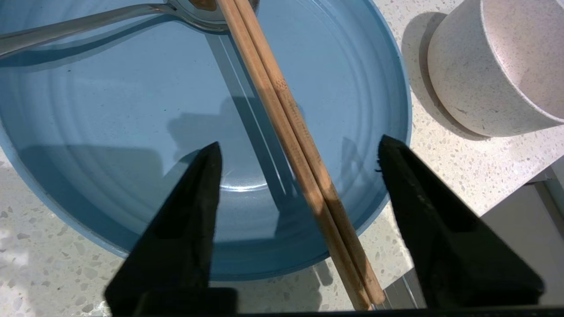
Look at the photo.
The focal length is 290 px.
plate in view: YES
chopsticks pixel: (304, 176)
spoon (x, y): (88, 23)
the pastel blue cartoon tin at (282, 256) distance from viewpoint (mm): not in the image
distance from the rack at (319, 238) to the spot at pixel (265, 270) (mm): not in view
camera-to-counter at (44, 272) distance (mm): 111
